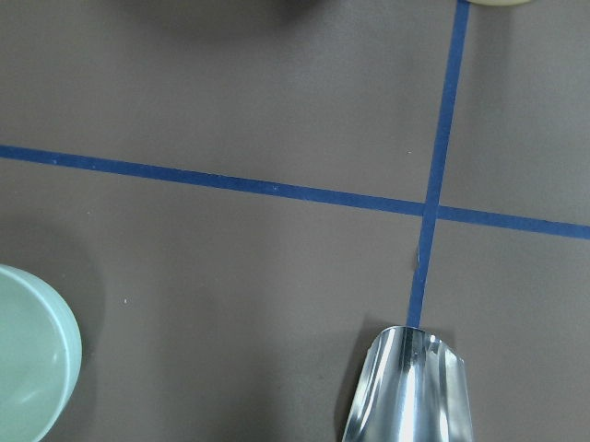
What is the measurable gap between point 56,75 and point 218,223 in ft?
0.548

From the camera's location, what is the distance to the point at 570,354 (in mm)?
322

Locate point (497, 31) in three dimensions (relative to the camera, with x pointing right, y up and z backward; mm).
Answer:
(150, 140, -317)

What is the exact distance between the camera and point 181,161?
32.4cm

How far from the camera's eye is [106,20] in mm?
322

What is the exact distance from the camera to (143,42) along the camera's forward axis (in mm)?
322

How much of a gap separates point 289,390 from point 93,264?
0.179 m

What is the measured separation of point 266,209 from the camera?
1.062 ft

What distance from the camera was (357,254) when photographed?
0.323 meters

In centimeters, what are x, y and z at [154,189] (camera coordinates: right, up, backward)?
(-10.8, 2.3, -32.5)

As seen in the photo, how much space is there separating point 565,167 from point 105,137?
348mm

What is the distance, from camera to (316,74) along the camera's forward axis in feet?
1.050

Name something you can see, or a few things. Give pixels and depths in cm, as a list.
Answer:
- shiny metal scoop (415, 391): 30.5 cm

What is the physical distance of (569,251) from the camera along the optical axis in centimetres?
32.1

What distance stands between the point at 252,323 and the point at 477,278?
0.571ft
